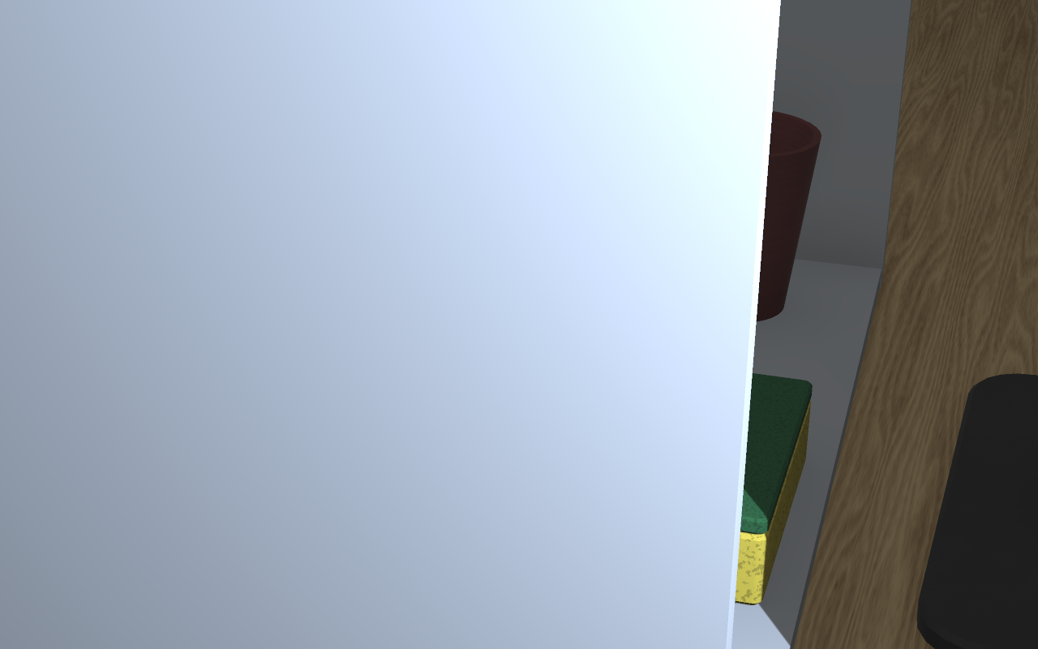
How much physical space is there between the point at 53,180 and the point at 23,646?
12.7cm

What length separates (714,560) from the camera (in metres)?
0.414

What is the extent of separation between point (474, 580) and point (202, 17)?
0.456ft

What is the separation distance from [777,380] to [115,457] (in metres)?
0.343

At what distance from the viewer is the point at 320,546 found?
0.440m

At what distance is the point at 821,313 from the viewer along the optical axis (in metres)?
0.871

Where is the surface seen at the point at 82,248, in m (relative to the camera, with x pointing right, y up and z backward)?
(-0.097, 0.017, -0.424)

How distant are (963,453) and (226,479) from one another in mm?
395

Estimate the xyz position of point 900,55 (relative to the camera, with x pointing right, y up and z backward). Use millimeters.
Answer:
(175, 123, -876)

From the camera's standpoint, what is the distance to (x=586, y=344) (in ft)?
1.315

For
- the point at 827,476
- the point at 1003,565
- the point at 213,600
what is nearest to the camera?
the point at 213,600

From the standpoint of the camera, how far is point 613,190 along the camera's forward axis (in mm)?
385

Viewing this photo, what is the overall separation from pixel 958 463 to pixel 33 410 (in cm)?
41.3

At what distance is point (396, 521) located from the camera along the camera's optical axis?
1.415 feet

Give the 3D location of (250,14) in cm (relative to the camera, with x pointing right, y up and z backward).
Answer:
(-5.5, 6.4, -39.1)

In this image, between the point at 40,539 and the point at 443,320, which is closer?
the point at 443,320

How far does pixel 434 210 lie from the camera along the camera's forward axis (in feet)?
1.305

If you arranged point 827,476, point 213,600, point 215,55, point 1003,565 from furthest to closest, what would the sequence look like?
point 827,476 → point 1003,565 → point 213,600 → point 215,55

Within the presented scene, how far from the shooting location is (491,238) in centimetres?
39.7

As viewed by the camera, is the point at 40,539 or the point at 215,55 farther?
the point at 40,539

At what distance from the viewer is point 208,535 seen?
0.447 meters

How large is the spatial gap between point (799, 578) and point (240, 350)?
0.301 meters

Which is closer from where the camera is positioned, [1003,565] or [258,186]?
[258,186]
